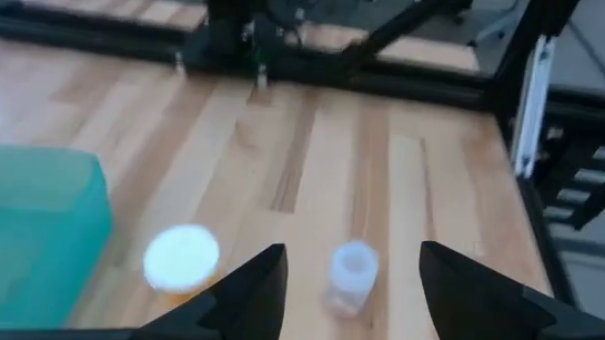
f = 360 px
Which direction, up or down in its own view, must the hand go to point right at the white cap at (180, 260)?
That's a move down.
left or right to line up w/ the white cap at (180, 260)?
left
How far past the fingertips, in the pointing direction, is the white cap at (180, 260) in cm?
9.5 centimeters from the fingertips.
